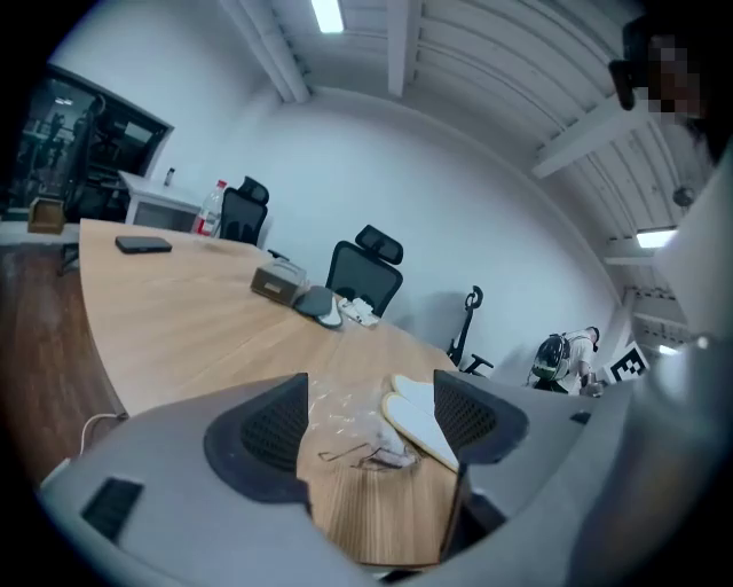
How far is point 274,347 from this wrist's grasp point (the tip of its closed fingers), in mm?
248

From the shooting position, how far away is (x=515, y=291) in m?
1.535

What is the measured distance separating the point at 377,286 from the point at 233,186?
2.176m

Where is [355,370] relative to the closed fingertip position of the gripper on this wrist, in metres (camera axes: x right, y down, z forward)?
(-0.037, 0.115, 0.235)

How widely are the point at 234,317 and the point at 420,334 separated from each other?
163.5cm

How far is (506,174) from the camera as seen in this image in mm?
1361

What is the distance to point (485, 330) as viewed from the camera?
1.616 m

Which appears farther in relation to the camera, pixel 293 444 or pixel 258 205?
pixel 258 205

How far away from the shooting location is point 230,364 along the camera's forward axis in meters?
0.191

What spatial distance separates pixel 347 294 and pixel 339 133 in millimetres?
1791

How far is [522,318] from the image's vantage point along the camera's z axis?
1564mm

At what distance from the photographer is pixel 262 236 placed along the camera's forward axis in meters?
1.678

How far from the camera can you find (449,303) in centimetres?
161.7

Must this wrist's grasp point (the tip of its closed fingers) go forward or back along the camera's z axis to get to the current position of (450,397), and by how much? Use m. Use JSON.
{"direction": "back", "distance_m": 0.038}

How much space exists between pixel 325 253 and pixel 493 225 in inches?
67.33

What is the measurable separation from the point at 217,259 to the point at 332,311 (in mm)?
419

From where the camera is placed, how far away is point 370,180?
5.012 feet

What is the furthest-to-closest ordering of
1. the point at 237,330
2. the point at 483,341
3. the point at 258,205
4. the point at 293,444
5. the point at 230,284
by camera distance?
1. the point at 483,341
2. the point at 258,205
3. the point at 230,284
4. the point at 237,330
5. the point at 293,444

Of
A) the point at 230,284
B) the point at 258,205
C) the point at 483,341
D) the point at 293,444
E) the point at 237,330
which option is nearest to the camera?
the point at 293,444

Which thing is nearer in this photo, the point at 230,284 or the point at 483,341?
the point at 230,284

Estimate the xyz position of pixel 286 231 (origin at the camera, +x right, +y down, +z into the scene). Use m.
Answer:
(-0.861, -0.628, 1.657)

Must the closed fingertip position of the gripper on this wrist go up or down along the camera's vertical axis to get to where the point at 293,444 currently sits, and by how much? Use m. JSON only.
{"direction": "down", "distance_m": 0.020}

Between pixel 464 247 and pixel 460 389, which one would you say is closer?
pixel 460 389

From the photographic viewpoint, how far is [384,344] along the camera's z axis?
56.3cm

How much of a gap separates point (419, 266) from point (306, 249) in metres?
1.132

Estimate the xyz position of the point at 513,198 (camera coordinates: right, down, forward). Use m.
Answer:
(1.534, -0.981, 1.393)

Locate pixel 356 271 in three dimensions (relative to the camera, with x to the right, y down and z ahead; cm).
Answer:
(-8.3, -13.2, 113.2)
